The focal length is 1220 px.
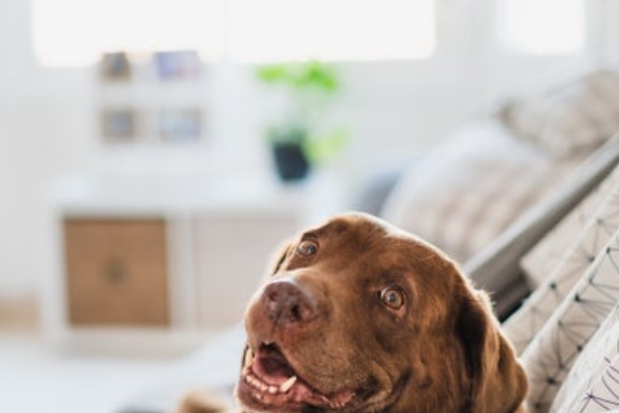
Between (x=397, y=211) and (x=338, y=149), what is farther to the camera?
(x=338, y=149)

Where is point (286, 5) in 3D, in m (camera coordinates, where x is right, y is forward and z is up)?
(-0.09, 4.74, 0.78)

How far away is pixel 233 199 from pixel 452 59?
3.34 ft

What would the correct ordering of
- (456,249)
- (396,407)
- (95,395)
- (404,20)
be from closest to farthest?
(396,407) < (456,249) < (95,395) < (404,20)

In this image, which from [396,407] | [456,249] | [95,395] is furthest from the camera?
[95,395]

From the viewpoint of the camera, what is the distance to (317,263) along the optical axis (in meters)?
1.29

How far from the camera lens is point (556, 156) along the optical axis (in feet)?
8.82

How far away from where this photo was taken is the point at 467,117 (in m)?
4.62

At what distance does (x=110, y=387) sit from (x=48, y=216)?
69 centimetres

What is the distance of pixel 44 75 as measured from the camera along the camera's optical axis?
4.91 m

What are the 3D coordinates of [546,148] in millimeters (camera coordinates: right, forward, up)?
(528, 2745, 129)

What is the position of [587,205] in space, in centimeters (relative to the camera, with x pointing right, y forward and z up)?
(35, 156, 0)

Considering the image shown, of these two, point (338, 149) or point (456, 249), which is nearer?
point (456, 249)

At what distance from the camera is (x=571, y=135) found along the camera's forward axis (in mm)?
2663

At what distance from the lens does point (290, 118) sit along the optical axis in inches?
172

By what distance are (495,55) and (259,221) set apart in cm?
109

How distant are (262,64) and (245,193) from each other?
644 mm

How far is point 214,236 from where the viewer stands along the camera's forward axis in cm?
429

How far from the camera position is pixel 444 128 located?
465 centimetres

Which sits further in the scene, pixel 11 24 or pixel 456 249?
pixel 11 24

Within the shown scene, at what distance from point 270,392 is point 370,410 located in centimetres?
10

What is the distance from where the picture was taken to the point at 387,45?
4.67 m

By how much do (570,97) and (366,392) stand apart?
1.71 metres
